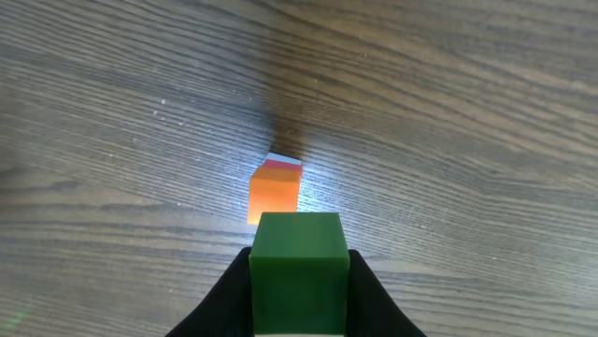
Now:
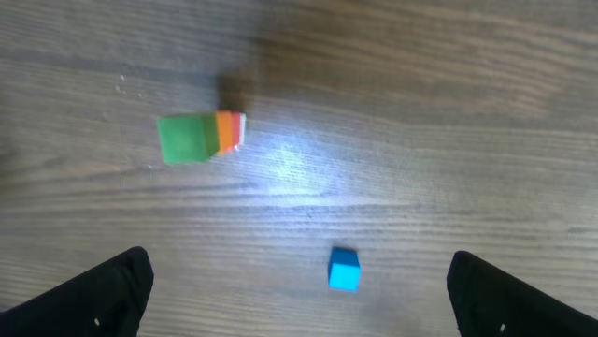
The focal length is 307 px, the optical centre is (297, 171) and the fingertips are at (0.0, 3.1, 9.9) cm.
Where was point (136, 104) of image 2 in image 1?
[175, 133]
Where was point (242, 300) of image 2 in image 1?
out of view
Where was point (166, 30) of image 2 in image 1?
[224, 55]
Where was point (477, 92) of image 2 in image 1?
[564, 168]
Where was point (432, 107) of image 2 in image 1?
[510, 177]
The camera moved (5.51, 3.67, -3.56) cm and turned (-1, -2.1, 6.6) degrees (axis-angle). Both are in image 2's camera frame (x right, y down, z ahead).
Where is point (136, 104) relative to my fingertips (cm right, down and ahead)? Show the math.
Match in image 1: (175, 133)
Lens distortion: small
Without the rotation = (175, 133) rotated by (1, 2.1, -6.6) degrees = (184, 142)
Parallax in x = 184 − 136 = 48 px
Pixels from centre = 184 − 297 = -113 px
Depth = (focal length × move right − pixels from centre × move ahead) / parallax = (307 × 5.51 − (-113) × (-3.56)) / 48 = (1691.57 − 402.28) / 48 = 1289.29 / 48 = 26.9 cm
Right of the camera = (x − centre x) × depth / focal length = (136 − 297) × 26.9 / 307 = -14.1 cm
Down from the camera = (y − centre y) × depth / focal length = (104 − 171) × 26.9 / 307 = -5.9 cm
Offset = (right, down, depth) − fingertips = (-14.1, -5.9, 26.9) − (0.0, 3.1, 9.9) = (-14.1, -9.0, 17.0) cm
Is that point where the fingertips would close? no
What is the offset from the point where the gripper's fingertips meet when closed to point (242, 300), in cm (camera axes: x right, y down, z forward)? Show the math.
Match in image 1: out of view, so can't triangulate
Depth by eye ≈ 32.3 cm
Right of the camera = (x − centre x) × depth / focal length = (242 − 297) × 32.3 / 307 = -5.8 cm
Down from the camera = (y − centre y) × depth / focal length = (300 − 171) × 32.3 / 307 = 13.6 cm
Offset = (right, down, depth) − fingertips = (-5.8, 13.6, 32.3) − (0.0, 3.1, 9.9) = (-5.8, 10.5, 22.4) cm
Is that point where the fingertips would close? no
